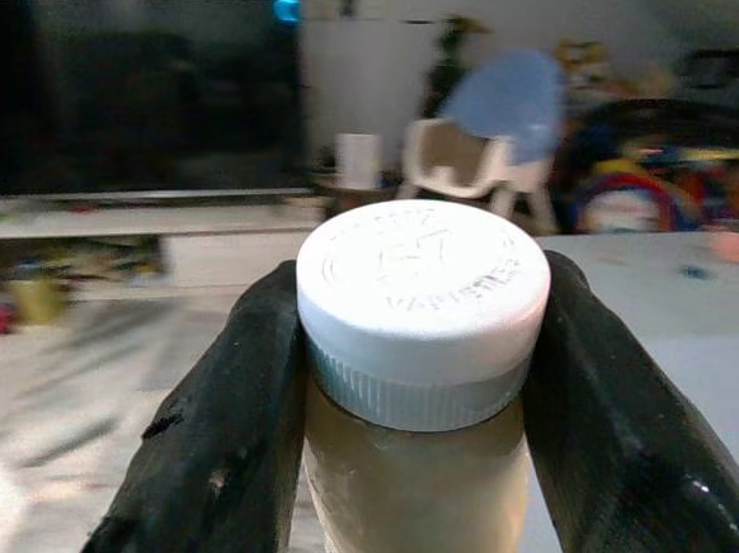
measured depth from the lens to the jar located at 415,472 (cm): 8
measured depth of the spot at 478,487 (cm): 8
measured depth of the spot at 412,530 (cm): 8
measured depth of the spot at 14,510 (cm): 107
